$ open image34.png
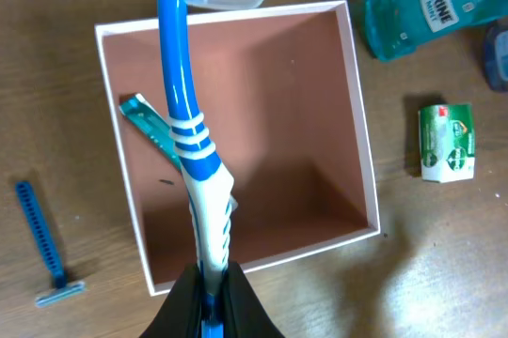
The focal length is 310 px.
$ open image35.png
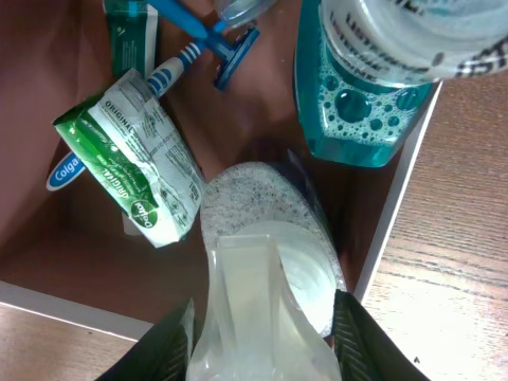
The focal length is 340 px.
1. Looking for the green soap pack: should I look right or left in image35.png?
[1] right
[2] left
[2]
